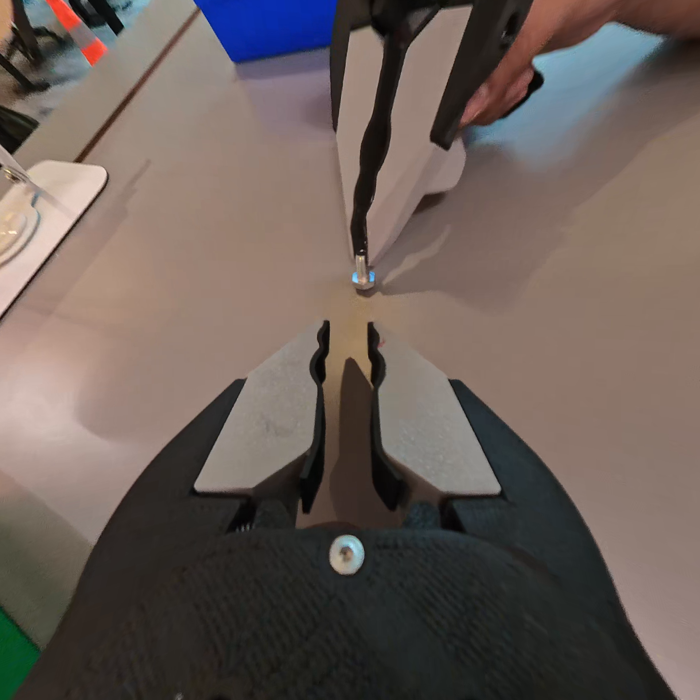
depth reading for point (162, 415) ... 19 centimetres
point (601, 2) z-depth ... 14 centimetres
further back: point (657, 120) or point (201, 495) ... Point (657, 120)
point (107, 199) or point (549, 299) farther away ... Point (107, 199)
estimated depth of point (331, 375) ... 17 centimetres
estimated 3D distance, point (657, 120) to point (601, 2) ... 8 centimetres
